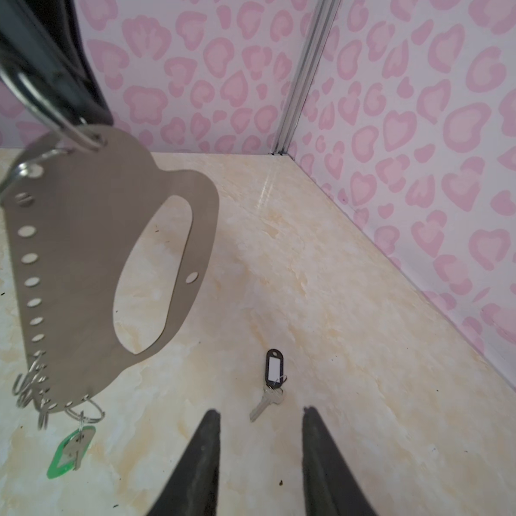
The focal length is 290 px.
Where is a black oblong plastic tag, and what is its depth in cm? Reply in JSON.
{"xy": [275, 377], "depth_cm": 34.3}
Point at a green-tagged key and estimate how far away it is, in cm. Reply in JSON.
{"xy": [72, 448], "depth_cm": 24.5}
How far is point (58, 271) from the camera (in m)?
0.10
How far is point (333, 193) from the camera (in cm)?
73.3
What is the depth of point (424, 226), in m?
0.56
